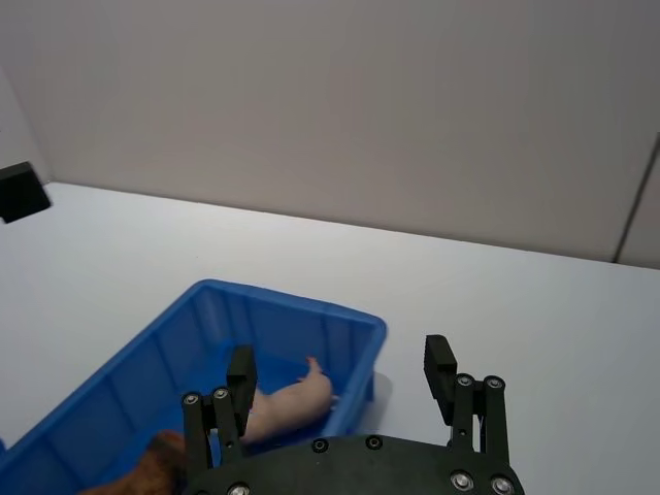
Question: How far from the camera would you say the point at <197, 42> is?
Answer: From the look of it, the point at <197, 42> is 21.1 inches from the camera.

Question: So how far is the pink doll at <290, 405> from the point at <611, 269>?
Answer: The segment joining the pink doll at <290, 405> and the point at <611, 269> has a length of 15.3 inches.

Question: Which one's nearer, the pink doll at <290, 405> or the point at <132, 265>?
Answer: Of the pink doll at <290, 405> and the point at <132, 265>, nearest the camera position is the pink doll at <290, 405>.

Question: What depth would a depth sensor at the camera report for the point at <592, 355>?
Answer: The point at <592, 355> sits 14.1 inches from the camera.

Question: What's the camera's distance to the point at <371, 286>?
Answer: The camera is separated from the point at <371, 286> by 18.1 inches.

Question: depth from camera for the point at <611, 269>
Answer: The distance from the camera to the point at <611, 269> is 17.7 inches.

Question: Estimate the distance from the camera to the point at <131, 256>.
Answer: The distance from the camera to the point at <131, 256> is 21.5 inches.

Question: Say the depth of the point at <286, 75>.
Answer: The camera sees the point at <286, 75> at a depth of 20.2 inches.

